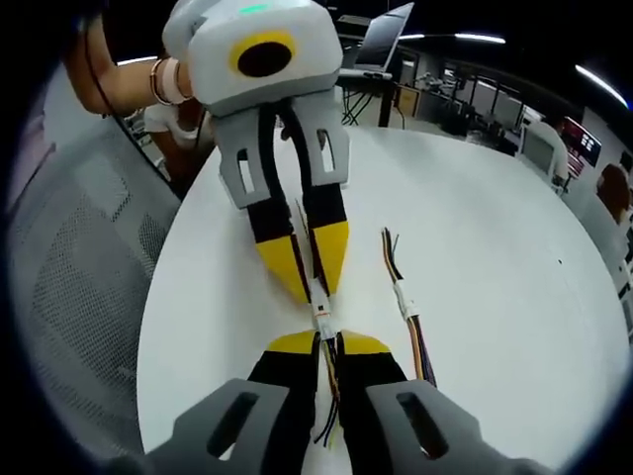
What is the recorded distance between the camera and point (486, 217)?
0.245 metres

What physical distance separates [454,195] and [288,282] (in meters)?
0.290

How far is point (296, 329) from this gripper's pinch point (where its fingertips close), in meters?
0.034

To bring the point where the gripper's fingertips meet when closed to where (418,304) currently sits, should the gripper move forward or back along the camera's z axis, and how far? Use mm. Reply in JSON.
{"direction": "forward", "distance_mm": 27}

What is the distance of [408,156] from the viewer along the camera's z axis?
36.0cm

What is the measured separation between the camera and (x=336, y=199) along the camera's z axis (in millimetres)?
117

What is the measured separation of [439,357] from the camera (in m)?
0.121

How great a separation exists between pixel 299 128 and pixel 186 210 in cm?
20.3

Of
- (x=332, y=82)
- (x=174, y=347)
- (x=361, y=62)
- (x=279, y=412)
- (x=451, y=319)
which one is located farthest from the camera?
(x=361, y=62)

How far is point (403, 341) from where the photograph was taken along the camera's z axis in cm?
13.3

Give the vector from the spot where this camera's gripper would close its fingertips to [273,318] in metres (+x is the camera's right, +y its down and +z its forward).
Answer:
(-0.048, 0.004, 0.017)

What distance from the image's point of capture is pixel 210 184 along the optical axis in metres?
0.269

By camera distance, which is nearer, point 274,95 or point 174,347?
point 274,95

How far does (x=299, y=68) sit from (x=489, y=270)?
0.252 m

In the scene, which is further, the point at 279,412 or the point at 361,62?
the point at 361,62

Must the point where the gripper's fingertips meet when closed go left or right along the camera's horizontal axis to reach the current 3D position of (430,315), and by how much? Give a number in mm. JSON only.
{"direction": "right", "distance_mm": 77}

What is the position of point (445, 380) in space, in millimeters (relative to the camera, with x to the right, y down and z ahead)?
(91, 106, 107)

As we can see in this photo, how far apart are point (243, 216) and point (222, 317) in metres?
0.119

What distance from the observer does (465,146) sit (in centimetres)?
49.1

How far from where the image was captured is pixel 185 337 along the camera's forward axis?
12.3 cm

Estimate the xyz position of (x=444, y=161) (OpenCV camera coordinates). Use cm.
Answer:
(26.1, -16.4, 37.0)

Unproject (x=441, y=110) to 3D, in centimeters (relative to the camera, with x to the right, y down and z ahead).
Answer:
(259.6, -280.4, 337.3)

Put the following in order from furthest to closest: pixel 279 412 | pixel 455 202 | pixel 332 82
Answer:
pixel 455 202 → pixel 332 82 → pixel 279 412

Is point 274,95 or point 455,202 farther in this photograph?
point 455,202

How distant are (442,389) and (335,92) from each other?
0.212 metres

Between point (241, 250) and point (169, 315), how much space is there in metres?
0.094

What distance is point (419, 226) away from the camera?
221 mm
